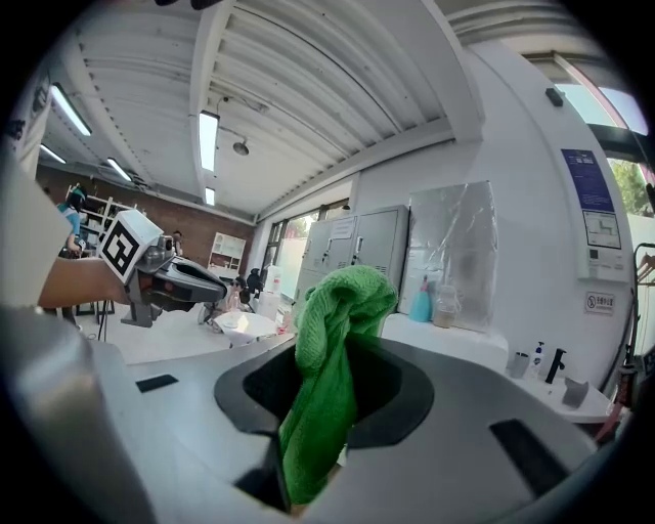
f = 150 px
viewer distance to the point at (186, 239) = 3997 mm
measured distance the point at (186, 239) to the point at (445, 290) = 6179 mm
far object the point at (421, 307) vs the point at (416, 270) = the point at (416, 270)
distance camera to the point at (445, 290) = 553 mm
true distance the point at (416, 270) to the point at (386, 324) = 312 mm
the point at (422, 309) z-depth = 599 mm
